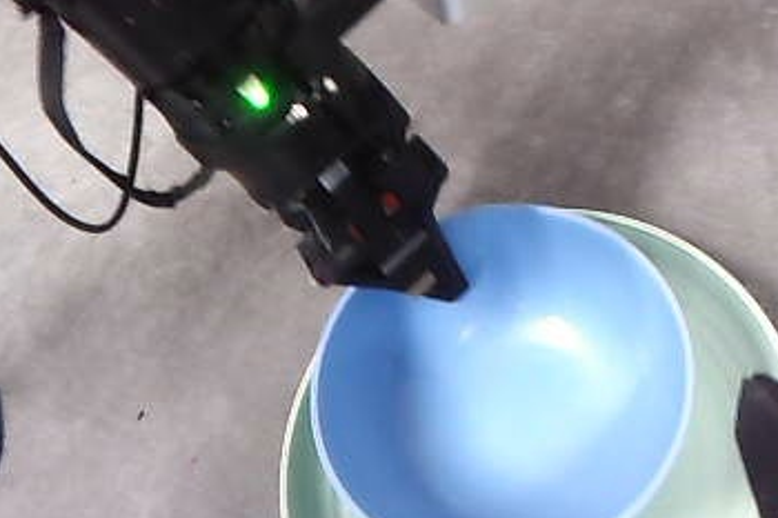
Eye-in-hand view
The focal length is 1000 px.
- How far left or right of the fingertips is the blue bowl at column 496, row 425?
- 0.049 m right
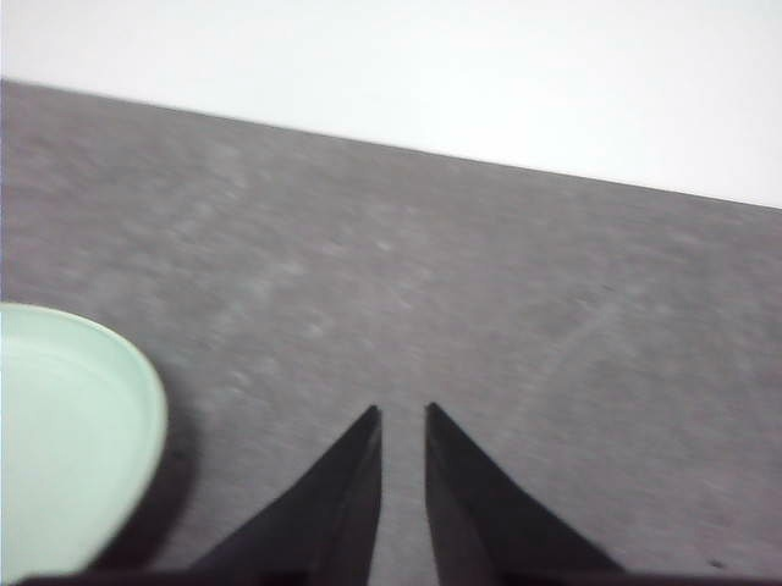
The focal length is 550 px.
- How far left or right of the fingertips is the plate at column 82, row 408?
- 0.155 m left
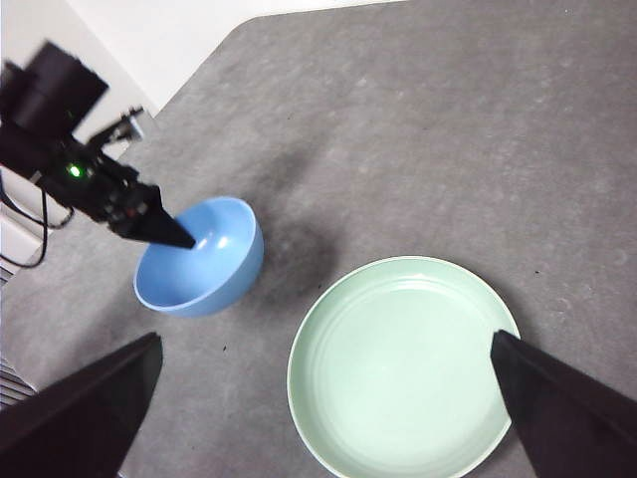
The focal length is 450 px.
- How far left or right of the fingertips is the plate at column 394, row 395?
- 0.056 m right
